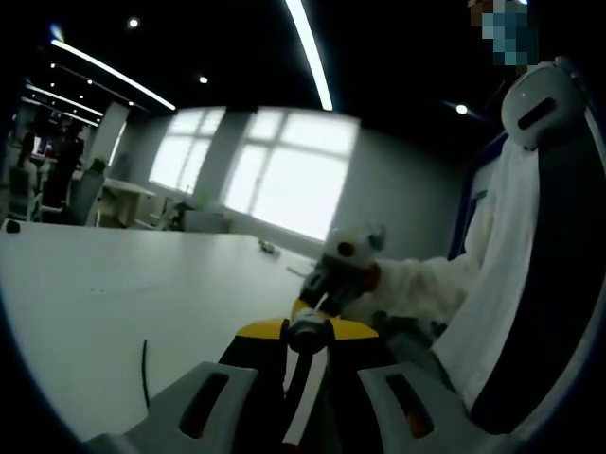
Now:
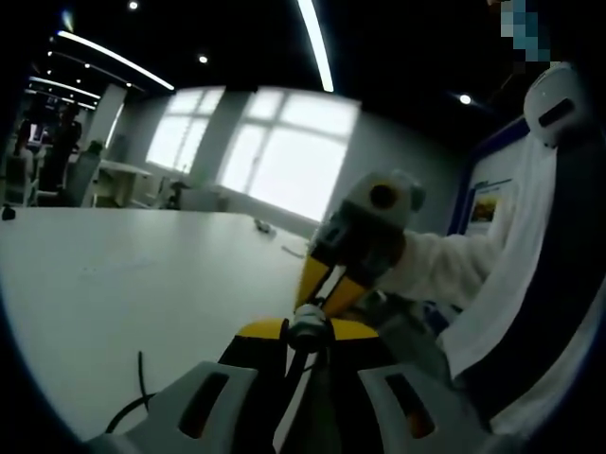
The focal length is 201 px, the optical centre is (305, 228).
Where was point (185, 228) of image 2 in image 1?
[189, 249]
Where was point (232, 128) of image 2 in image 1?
[234, 148]
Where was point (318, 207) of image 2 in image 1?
[321, 227]
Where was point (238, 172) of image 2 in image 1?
[241, 193]
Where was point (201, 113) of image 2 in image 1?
[202, 134]
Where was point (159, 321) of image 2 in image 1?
[166, 342]
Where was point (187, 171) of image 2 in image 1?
[190, 192]
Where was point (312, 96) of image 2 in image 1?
[312, 116]
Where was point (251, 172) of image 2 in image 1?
[254, 193]
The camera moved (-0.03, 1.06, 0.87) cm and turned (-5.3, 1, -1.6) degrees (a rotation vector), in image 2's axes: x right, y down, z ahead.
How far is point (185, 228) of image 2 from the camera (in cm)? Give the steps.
In image 1: (189, 249)
Lens distortion: too large to triangulate
Depth ≈ 96.7 cm
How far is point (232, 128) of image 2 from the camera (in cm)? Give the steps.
In image 1: (234, 148)
Lens distortion: too large to triangulate
Depth ≈ 260.3 cm
